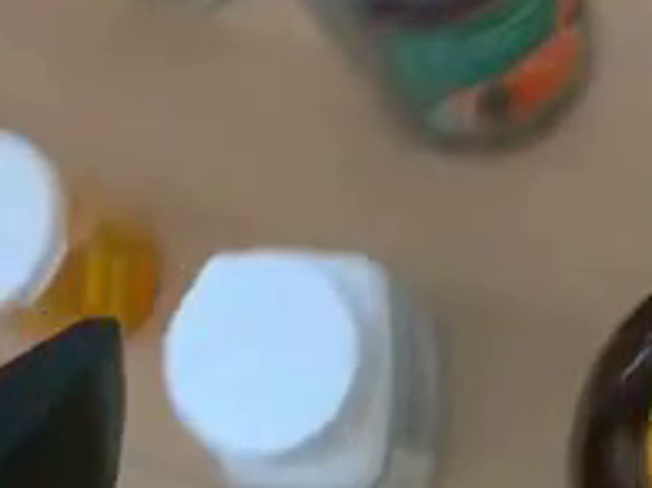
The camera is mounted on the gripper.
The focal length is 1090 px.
What depth does the camera see point column 600, row 98 at (centimetres)? -> Estimated at 28.5 centimetres.
Could you estimate how far point column 15, row 165 is from the camera (centimetres)? -> I'd estimate 25.6 centimetres.
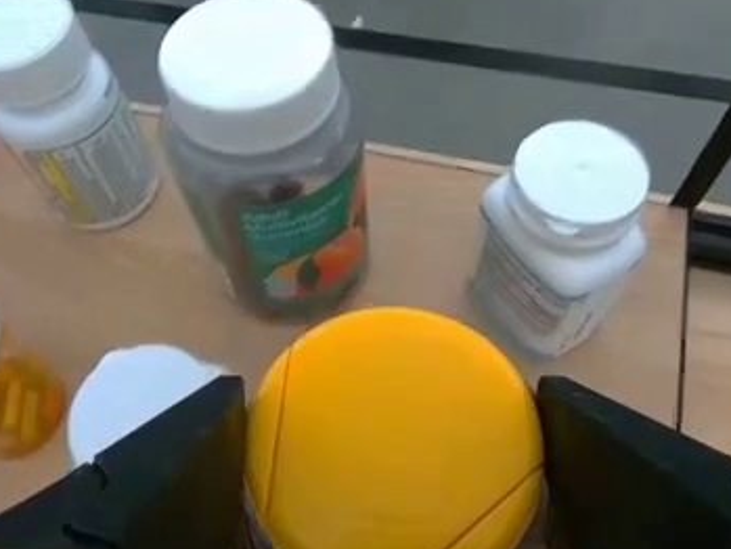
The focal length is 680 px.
What depth does the camera see point column 273, row 143 at (centimetres)? -> Estimated at 19.1 centimetres.
Could you estimate how far point column 556, row 28 is from the camera (centimetres)? -> I'd estimate 162.0 centimetres.
